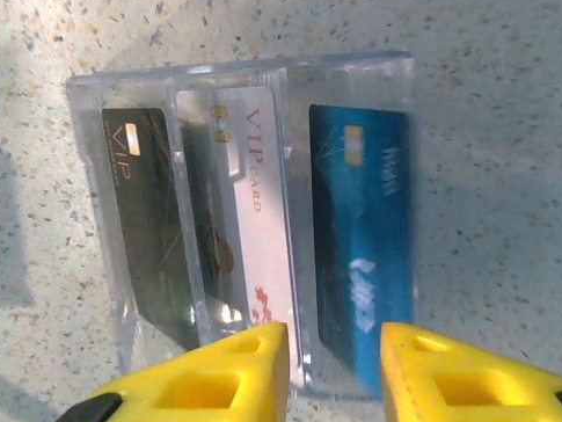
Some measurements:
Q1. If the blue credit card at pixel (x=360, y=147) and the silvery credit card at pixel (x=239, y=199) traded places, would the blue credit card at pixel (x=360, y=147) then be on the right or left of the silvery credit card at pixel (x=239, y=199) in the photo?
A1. Left

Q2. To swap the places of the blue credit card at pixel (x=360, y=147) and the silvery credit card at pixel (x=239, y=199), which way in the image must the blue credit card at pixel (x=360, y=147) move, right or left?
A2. Left

